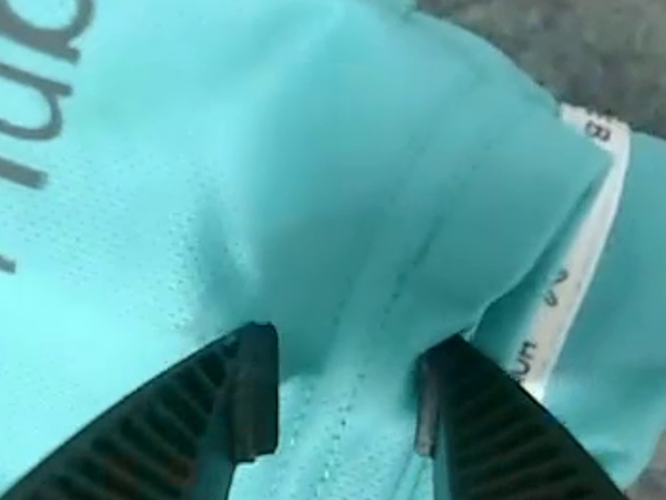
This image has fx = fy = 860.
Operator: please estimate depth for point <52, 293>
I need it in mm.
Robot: Its depth is about 132 mm.
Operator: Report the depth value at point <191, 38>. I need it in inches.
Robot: The camera is 5 in from point <191, 38>.
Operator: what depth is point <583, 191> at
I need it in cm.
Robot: Somewhere near 12 cm.
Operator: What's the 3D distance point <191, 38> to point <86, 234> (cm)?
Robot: I'd say 3 cm.
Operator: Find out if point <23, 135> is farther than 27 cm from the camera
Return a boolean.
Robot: False
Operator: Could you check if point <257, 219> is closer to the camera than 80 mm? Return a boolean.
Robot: False
